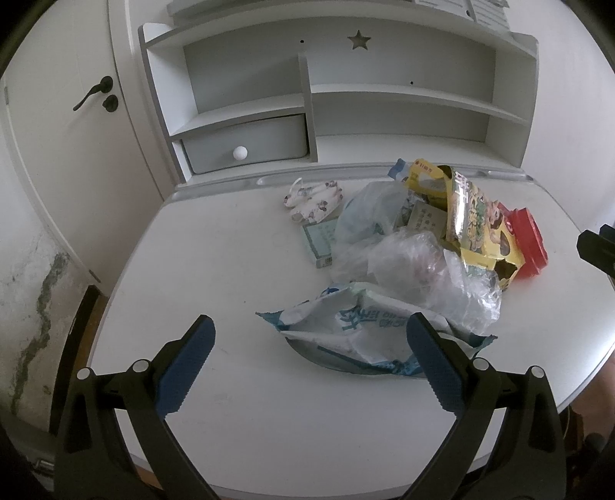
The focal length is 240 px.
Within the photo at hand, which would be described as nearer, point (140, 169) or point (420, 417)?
point (420, 417)

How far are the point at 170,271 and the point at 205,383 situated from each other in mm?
146

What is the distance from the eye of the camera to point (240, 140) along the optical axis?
373 mm

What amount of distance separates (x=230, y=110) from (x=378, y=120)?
322 mm

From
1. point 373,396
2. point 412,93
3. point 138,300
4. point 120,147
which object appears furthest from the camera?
point 120,147

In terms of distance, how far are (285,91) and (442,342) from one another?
1.681 feet

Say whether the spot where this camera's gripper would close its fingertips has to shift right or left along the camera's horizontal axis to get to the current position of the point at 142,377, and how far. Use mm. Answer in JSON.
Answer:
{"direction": "left", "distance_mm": 54}

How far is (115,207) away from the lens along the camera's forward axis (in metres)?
0.597

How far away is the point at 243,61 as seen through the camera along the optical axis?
0.359 metres

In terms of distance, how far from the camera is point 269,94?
1.370 ft

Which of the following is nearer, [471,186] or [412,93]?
[471,186]

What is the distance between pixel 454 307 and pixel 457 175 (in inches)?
3.76

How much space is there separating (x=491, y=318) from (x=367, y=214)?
0.469 feet

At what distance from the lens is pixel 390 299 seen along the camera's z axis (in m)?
0.135

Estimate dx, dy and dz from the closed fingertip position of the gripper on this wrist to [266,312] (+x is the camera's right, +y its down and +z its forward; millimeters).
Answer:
(-37, 20, 74)

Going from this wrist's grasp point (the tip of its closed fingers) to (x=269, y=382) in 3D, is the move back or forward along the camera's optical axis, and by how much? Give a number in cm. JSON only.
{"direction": "forward", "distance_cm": 2.9}

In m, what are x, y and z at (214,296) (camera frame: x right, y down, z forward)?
(-0.093, 0.045, 0.220)

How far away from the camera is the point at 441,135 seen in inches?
18.63

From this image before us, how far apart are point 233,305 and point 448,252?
0.616 feet

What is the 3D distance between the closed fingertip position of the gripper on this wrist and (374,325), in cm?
4.3

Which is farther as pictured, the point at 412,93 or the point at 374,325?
the point at 412,93

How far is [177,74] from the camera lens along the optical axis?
31.7 centimetres

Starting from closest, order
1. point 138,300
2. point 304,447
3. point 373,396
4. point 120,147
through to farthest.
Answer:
point 304,447, point 373,396, point 138,300, point 120,147

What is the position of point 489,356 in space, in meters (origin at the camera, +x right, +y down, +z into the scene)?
(0.157, 0.092, 0.144)

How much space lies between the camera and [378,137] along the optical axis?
0.469 metres

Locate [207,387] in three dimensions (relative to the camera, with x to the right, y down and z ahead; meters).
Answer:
(-0.082, 0.111, 0.156)

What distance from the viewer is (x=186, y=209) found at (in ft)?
1.116
